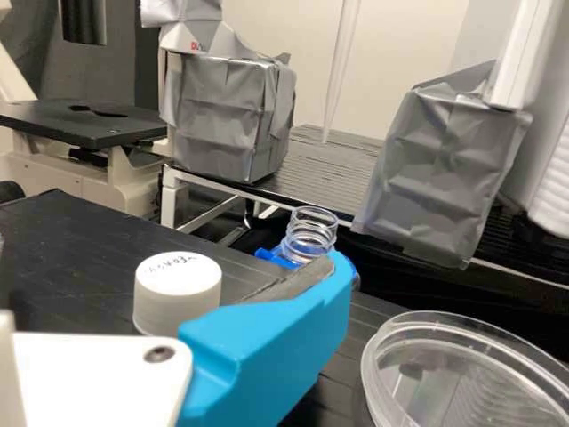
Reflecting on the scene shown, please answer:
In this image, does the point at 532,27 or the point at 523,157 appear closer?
the point at 532,27

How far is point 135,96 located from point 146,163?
0.961m

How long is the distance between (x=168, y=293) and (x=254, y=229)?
0.505 meters

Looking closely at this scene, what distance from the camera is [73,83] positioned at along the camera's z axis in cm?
109.7

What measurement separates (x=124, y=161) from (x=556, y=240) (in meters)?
0.406

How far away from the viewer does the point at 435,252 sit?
12.32 inches

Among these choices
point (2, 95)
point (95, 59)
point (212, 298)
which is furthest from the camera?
point (95, 59)

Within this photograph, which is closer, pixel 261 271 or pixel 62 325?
pixel 62 325

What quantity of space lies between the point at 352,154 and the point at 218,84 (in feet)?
1.060

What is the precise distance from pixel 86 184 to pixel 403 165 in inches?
13.55

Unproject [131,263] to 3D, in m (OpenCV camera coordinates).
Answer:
(-0.090, 0.029, 0.229)

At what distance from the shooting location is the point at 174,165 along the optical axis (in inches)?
16.08

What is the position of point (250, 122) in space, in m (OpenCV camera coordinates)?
(-0.032, -0.086, 0.360)

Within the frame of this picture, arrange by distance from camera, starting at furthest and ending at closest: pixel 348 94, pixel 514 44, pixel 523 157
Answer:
pixel 348 94 > pixel 523 157 > pixel 514 44

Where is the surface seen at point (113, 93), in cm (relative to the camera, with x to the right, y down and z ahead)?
(-53.0, -37.5, 121.7)

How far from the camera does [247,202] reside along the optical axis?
0.692 meters

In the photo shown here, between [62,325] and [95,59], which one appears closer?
[62,325]

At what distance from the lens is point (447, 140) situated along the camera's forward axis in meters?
0.283

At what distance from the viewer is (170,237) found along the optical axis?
0.875 ft

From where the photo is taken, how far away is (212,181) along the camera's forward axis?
15.70 inches

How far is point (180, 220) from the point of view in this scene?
46.0 cm

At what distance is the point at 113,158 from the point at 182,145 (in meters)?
0.083

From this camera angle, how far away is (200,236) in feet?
1.901
